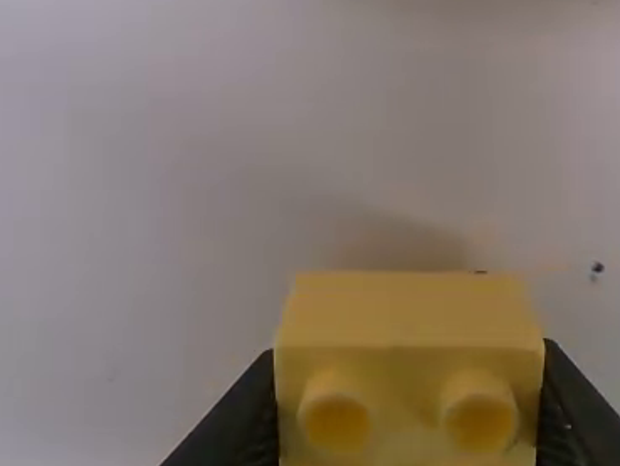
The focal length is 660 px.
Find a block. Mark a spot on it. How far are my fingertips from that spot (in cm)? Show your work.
Where the fingertips would meet: pixel (407, 381), depth ≈ 9.5 cm
Block: pixel (410, 372), depth ≈ 7.7 cm
Forward = object depth − fingertip depth = 7.7 − 9.5 = -1.8 cm
Right of the fingertips ≈ 0.0 cm
Down from the fingertips ≈ -0.7 cm
Distance = √(forward² + right² + down²) = √((-1.8)² + 0.0² + (-0.7)²) = 1.9 cm
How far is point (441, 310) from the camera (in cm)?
8.3
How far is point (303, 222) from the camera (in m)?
0.103
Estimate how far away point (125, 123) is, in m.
0.102
